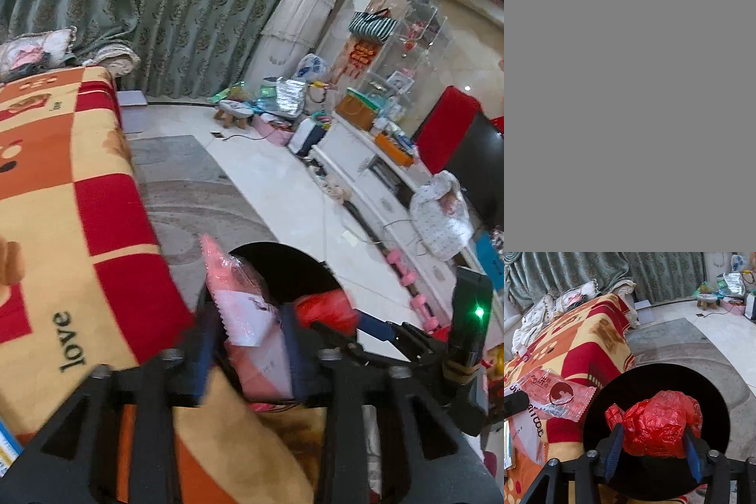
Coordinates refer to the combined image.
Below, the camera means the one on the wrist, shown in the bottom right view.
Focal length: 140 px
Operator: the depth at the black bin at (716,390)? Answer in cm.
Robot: 15.3 centimeters, roughly.
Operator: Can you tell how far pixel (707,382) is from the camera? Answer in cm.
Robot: Estimated at 16.7 centimeters.
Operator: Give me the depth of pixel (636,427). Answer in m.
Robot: Roughly 0.104 meters from the viewpoint.
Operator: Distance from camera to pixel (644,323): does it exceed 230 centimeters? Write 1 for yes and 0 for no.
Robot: 0
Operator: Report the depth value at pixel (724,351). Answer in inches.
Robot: About 31.4 inches.
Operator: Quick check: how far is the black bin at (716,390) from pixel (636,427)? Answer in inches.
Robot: It comes to 4.7 inches.
